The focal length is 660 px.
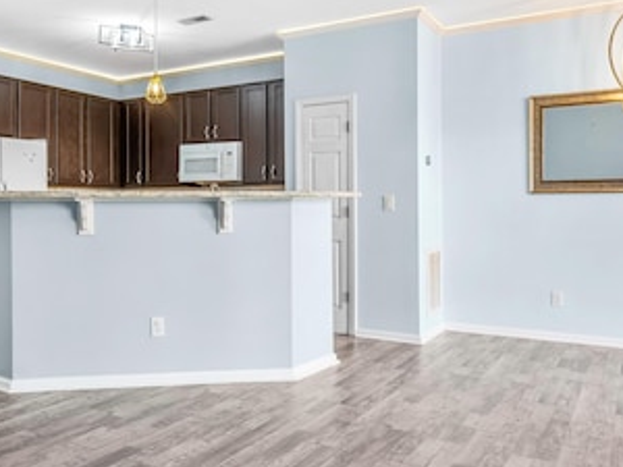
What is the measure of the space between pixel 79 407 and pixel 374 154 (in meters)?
3.12

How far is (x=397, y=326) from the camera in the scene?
17.7 feet

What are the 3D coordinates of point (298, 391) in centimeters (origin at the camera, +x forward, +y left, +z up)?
(388, 9, -93)

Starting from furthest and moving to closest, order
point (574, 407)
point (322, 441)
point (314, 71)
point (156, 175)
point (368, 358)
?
point (156, 175), point (314, 71), point (368, 358), point (574, 407), point (322, 441)

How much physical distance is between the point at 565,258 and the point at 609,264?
311 millimetres

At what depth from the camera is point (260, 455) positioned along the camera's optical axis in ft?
9.42

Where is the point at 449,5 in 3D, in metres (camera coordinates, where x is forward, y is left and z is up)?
(5.12, -1.04, 1.75)

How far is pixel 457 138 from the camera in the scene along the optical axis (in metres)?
5.81

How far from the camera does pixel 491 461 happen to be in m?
2.89

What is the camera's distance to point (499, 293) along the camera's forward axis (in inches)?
224

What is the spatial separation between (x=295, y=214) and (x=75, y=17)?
103 inches

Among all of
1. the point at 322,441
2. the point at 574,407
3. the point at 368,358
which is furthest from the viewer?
the point at 368,358

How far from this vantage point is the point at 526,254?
558cm

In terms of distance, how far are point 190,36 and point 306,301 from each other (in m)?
2.88

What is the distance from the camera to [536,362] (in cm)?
474

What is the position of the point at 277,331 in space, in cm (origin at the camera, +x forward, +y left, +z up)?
(414, 23, -62)

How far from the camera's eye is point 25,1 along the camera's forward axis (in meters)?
4.71

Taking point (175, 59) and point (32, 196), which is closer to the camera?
point (32, 196)

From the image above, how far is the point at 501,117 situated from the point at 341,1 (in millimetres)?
1706

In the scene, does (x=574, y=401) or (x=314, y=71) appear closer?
(x=574, y=401)

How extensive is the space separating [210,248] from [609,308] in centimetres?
322

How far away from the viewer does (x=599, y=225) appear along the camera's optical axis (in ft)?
17.5

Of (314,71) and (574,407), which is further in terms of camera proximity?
(314,71)
